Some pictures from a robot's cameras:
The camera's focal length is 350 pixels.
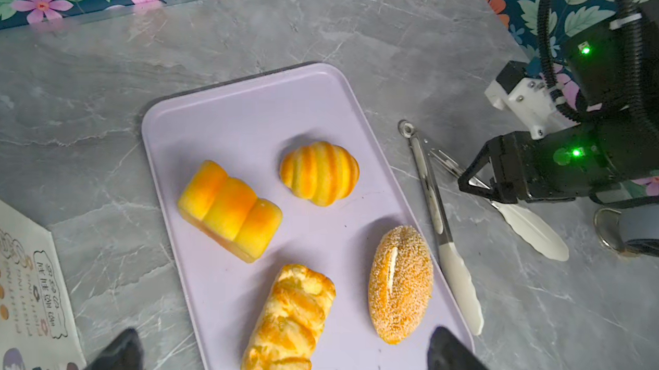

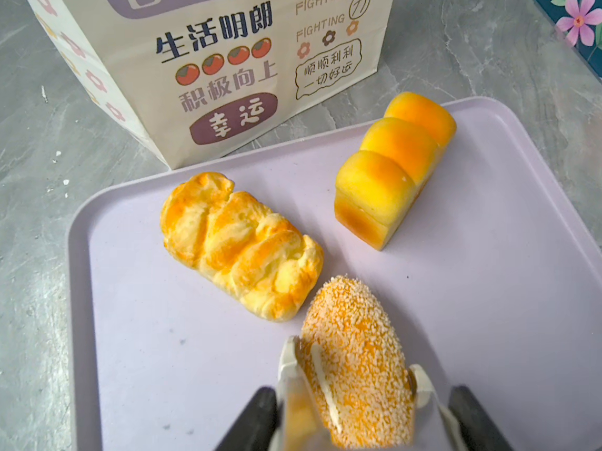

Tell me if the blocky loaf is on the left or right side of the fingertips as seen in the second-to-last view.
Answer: left
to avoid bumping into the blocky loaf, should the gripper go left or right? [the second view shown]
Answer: left
